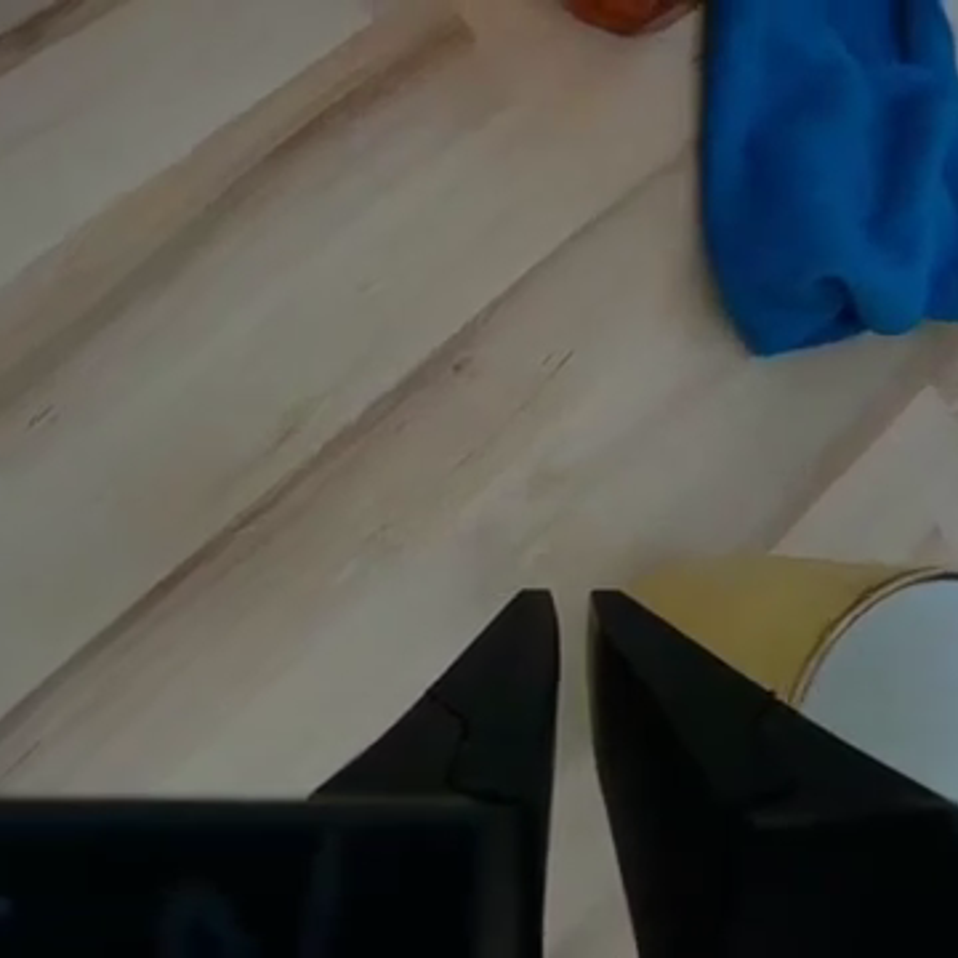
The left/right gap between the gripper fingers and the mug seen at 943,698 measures 10 centimeters to the right.
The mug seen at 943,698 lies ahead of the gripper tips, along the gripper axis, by 8 centimeters.
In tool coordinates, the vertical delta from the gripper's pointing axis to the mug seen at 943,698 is 6 centimeters down.
